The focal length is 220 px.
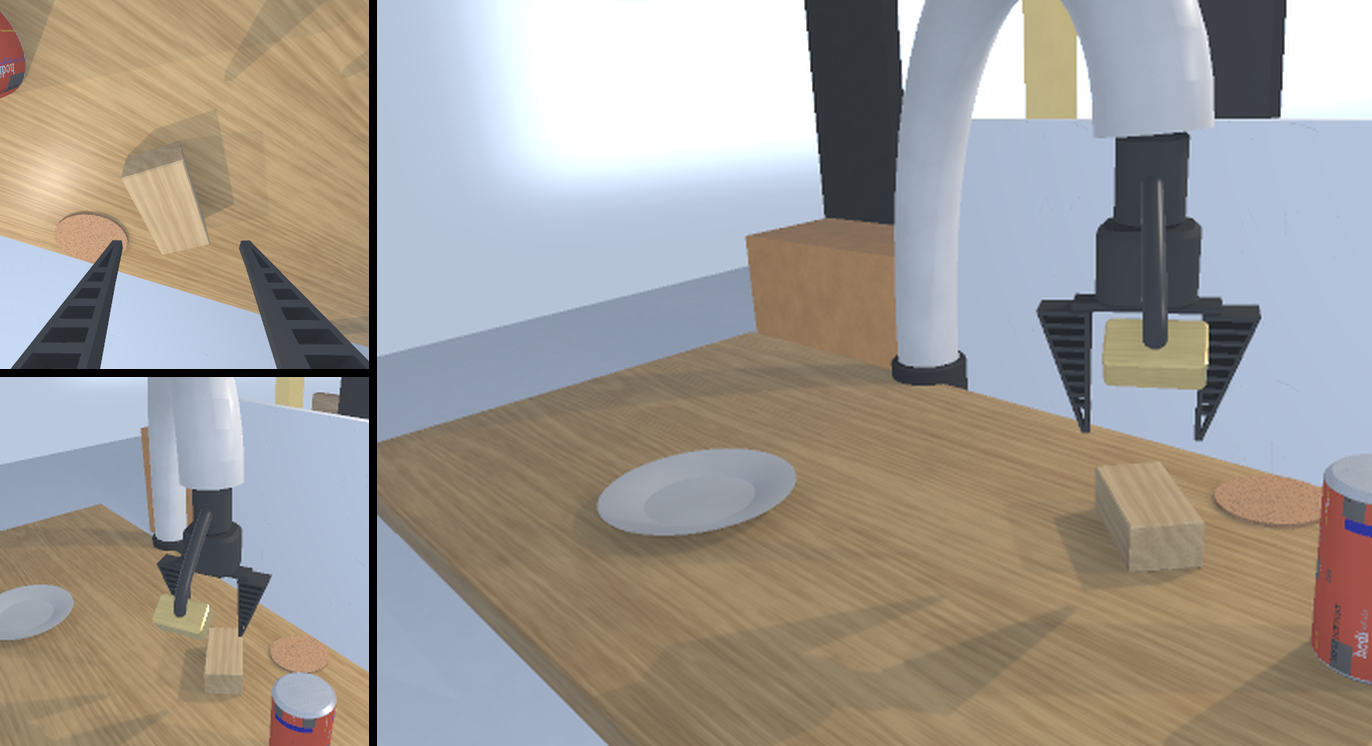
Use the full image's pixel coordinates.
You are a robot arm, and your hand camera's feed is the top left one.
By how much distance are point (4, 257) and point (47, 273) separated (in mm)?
115

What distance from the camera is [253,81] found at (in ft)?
0.58

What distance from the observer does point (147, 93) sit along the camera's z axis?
0.567 ft

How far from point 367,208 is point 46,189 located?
36.4 centimetres

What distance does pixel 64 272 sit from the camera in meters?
0.59

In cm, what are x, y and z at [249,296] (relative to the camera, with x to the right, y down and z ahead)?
(10.7, 18.8, 37.7)

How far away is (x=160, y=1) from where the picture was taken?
0.14 meters

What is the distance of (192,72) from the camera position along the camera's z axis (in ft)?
0.55

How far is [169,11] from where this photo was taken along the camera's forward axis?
0.14 m

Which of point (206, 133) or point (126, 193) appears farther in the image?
point (126, 193)

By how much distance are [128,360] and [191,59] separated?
26.33 inches

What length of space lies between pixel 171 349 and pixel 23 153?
66.7 centimetres

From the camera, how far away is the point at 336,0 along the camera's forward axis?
155mm

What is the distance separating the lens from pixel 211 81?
0.17 meters

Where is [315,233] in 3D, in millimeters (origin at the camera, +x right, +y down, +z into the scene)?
(166, 63, 295)
